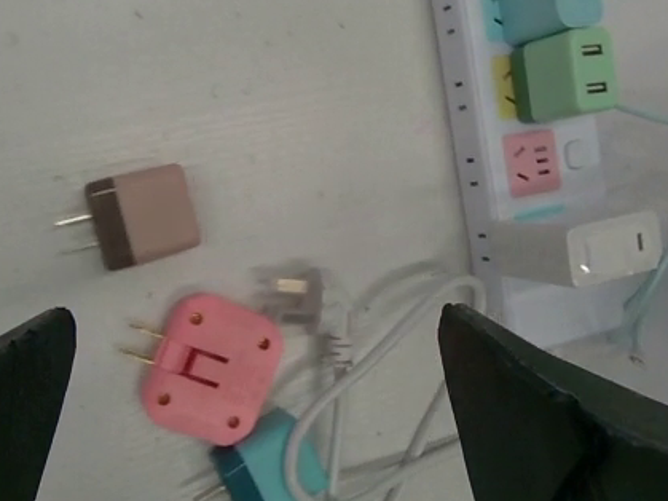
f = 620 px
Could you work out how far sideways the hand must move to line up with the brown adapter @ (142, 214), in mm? 58 to the left
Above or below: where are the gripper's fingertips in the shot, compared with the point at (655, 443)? above
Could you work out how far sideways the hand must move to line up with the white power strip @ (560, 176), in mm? 157 to the right
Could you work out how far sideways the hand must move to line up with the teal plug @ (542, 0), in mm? 130 to the right
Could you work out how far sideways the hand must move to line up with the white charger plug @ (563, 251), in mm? 131 to the right
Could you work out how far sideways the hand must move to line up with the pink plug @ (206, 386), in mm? 32 to the left
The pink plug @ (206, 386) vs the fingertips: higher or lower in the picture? lower
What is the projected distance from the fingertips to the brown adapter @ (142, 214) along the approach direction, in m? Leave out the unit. 0.104
